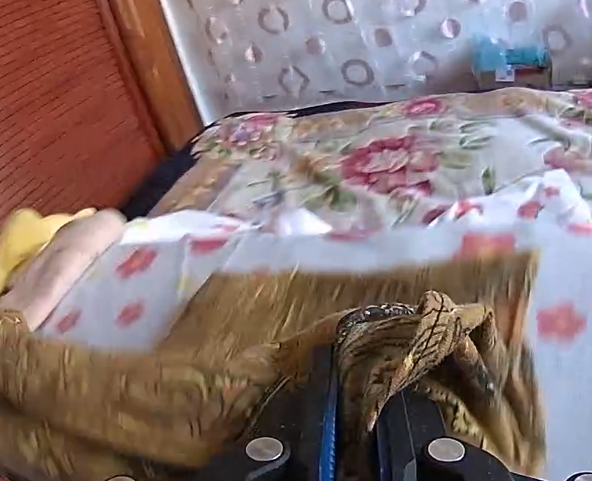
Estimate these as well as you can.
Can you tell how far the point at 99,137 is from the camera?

~4.2 ft.

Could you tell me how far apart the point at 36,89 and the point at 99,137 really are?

~0.9 ft.

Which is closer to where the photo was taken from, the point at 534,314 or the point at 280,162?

The point at 534,314.

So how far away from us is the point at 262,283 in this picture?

~1.3 ft.

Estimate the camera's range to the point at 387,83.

~6.8 ft.

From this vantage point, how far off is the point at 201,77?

~7.9 ft.

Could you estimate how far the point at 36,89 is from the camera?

~3.5 ft.

